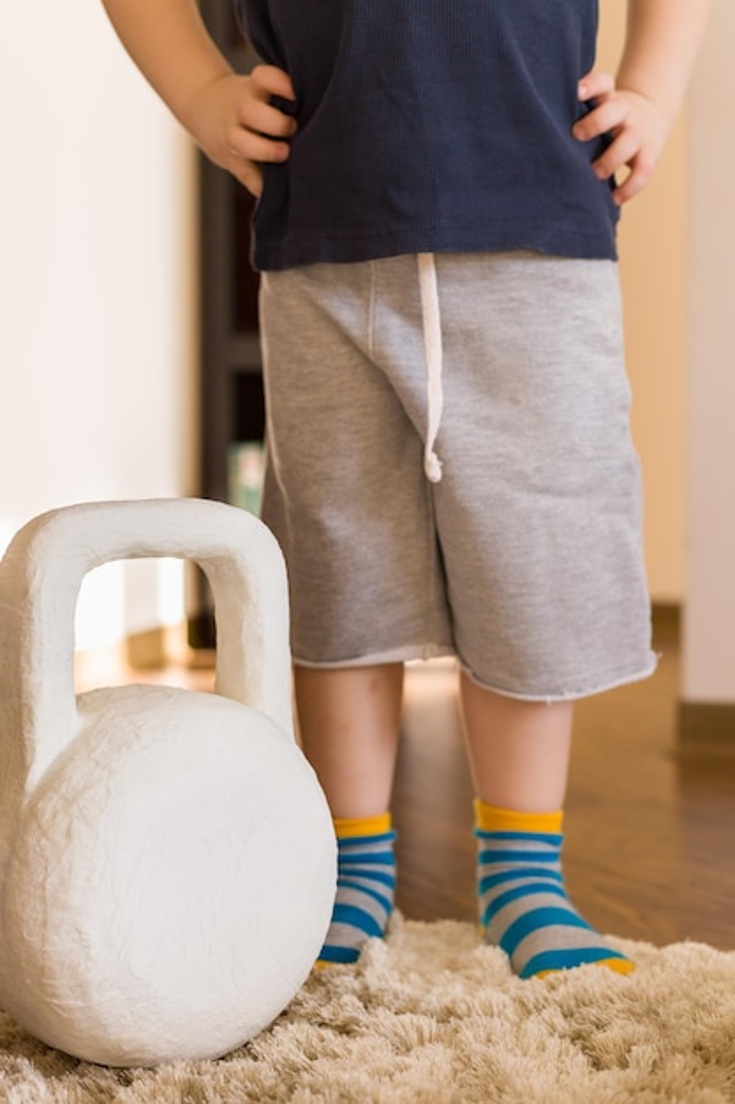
From the image, the width of the gray shorts is estimated at twenty-seven centimetres.
The breadth of the white drawstring is about one centimetre.
Relative to the camera, the blue and yellow sock located at [533, 896] sits at a depth of one hundred twenty-two centimetres.
The Euclidean distance from the gray shorts located at [490, 450] to the white drawstring located at [430, 360] measures six centimetres.
